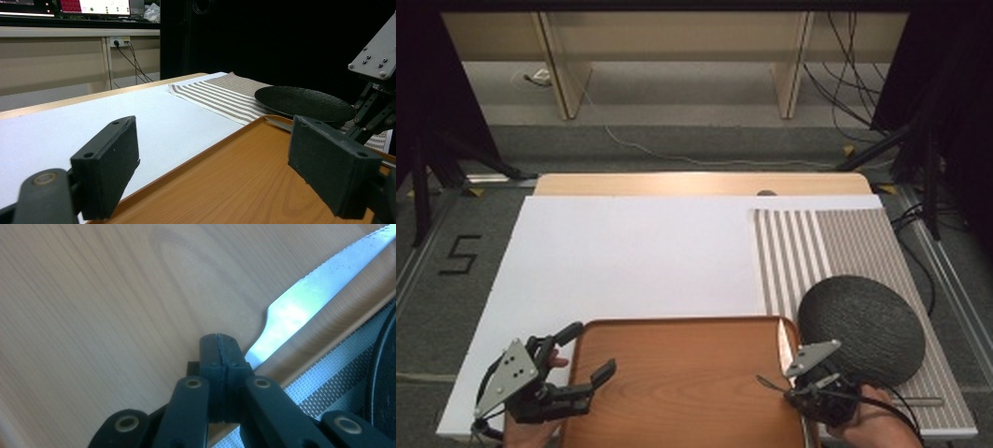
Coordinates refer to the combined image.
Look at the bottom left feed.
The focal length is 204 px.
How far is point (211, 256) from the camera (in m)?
0.125
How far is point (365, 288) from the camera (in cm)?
11.8
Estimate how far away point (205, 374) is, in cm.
7.5
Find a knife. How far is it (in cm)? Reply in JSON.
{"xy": [312, 294], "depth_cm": 11.4}
